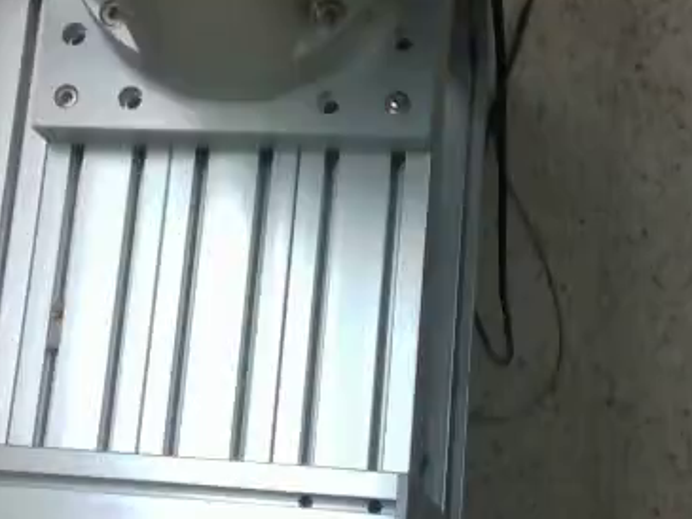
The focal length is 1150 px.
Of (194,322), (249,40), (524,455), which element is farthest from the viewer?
(524,455)

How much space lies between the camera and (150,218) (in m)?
0.530

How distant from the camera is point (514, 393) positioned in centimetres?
126.7

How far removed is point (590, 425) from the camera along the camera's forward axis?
1.249 m

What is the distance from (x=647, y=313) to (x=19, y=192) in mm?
877

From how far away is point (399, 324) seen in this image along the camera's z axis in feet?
1.641

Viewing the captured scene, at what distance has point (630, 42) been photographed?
135.2 cm

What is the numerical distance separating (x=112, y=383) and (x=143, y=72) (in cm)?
14.0

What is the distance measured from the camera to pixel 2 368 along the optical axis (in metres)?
0.521

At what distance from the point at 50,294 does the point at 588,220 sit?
2.896 feet

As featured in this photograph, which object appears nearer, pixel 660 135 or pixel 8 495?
pixel 8 495

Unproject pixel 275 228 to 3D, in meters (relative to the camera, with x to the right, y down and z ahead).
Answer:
(-0.032, -0.014, 0.522)

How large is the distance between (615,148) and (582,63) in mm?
109

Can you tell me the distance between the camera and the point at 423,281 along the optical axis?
19.80 inches

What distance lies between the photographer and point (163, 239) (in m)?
0.526

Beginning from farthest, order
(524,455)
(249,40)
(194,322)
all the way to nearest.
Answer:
1. (524,455)
2. (194,322)
3. (249,40)

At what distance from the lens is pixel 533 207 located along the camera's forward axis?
1319 mm

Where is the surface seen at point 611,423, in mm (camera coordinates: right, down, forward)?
(285, 177, 1247)

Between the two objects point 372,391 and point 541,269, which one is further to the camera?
point 541,269

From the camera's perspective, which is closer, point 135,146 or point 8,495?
point 8,495

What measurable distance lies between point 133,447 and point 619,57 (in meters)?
0.989

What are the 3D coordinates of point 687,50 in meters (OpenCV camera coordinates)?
(0.382, -0.234, 1.339)

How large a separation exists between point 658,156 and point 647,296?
0.161m
